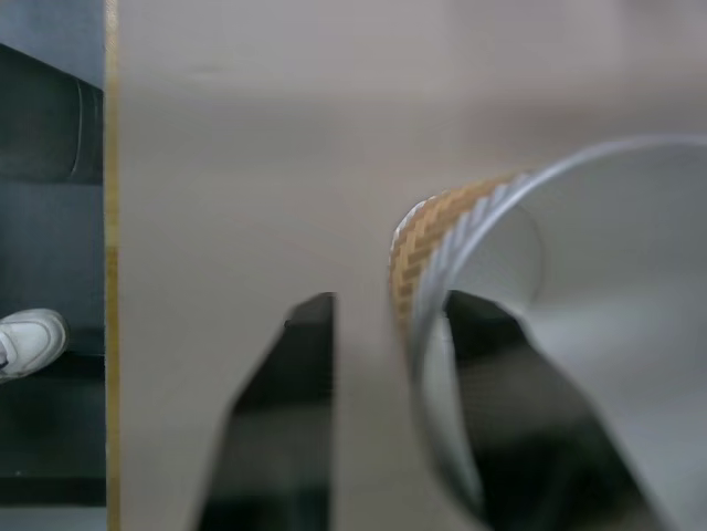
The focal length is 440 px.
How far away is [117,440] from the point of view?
0.526 ft

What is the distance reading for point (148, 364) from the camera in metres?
0.157

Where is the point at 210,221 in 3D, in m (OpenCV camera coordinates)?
(-0.048, -0.015, 0.152)

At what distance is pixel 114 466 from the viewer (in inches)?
6.37

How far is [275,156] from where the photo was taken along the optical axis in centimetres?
15.1

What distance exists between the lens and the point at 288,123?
14.9cm

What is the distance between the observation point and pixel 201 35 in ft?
0.464

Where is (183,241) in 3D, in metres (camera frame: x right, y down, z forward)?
(-0.057, -0.008, 0.152)

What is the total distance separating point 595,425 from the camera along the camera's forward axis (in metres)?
0.064

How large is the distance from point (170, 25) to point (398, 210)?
0.319 feet

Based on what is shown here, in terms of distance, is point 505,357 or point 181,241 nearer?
point 505,357

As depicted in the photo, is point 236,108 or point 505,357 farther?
point 236,108

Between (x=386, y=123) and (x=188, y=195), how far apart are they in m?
0.073

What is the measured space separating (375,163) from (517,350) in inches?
3.94

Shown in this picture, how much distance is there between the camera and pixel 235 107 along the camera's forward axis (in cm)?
14.7

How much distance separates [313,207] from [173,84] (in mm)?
61

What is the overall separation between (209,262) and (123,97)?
61 mm

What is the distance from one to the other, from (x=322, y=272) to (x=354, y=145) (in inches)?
1.84

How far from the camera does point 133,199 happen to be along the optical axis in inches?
5.80

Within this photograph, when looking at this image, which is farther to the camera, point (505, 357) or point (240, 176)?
point (240, 176)

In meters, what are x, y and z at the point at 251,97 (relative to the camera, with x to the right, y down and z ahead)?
(-0.033, -0.057, 0.147)
